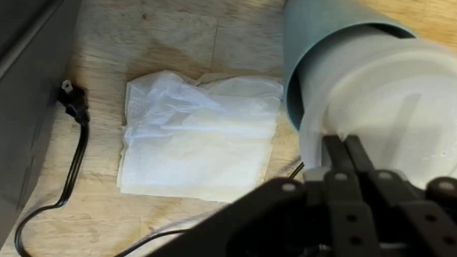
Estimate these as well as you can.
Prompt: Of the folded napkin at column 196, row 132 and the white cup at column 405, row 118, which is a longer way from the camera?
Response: It's the folded napkin.

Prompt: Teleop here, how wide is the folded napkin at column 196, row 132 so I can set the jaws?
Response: 5.8 inches or so.

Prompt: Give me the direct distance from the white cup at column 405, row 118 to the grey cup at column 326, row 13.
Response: 3.4 inches

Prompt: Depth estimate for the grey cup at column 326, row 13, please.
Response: It's 8.6 inches away.

